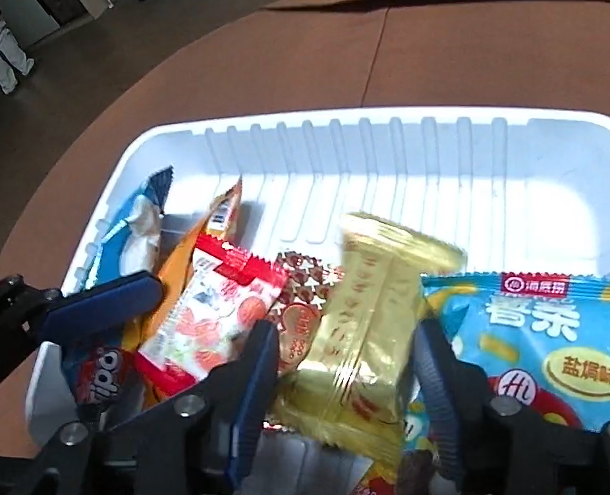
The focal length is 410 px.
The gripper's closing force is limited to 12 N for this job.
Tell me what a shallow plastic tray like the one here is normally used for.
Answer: It is used for holding and keeping small items together.
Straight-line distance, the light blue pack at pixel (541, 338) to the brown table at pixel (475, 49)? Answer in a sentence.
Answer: The distance is about 7.4 in.
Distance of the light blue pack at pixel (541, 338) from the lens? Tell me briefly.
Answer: 4.0 in, roughly.
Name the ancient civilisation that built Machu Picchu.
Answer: The Inca
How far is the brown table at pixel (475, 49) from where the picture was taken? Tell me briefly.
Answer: Looks like 8.3 in.
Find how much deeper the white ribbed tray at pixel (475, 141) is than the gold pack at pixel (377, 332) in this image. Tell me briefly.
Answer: Something like 1.5 in.
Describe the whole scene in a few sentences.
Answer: A white ribbed plastic tray holding an assortment of colourful wrapped snacks sits on a brown surface. Black gripper fingers reach in from the bottom of the view, around a shiny gold packet. A darker floor and part of a person's light-coloured legs or shoes appear in the top left corner.
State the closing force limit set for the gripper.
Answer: 12 N
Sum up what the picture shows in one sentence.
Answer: Black gripper fingers are reaching into a plastic container of individually wrapped snacks.
